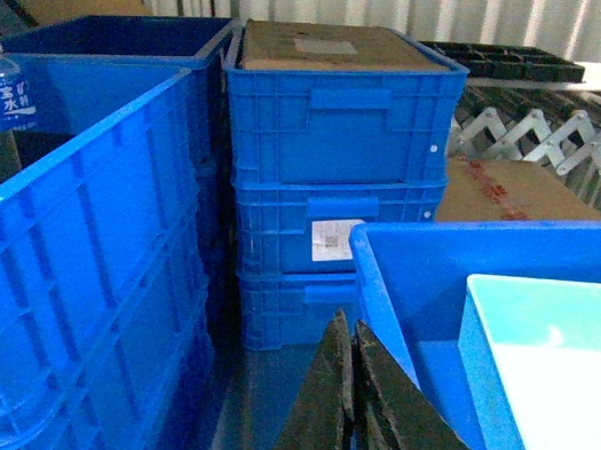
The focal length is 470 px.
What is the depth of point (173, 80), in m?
0.510
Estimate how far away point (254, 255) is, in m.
0.712
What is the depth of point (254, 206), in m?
0.666
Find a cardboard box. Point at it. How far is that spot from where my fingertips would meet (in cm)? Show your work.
Where the fingertips would meet: at (346, 340), depth ≈ 10.0 cm
Cardboard box: at (275, 46), depth ≈ 72.2 cm
Ahead = object depth − fingertip depth = 72.2 − 10.0 = 62.2 cm
Right of the fingertips ≈ -5.7 cm
Down from the fingertips ≈ -31.8 cm
Total distance = √(ahead² + right² + down²) = √(62.2² + (-5.7)² + (-31.8)²) = 70.1 cm
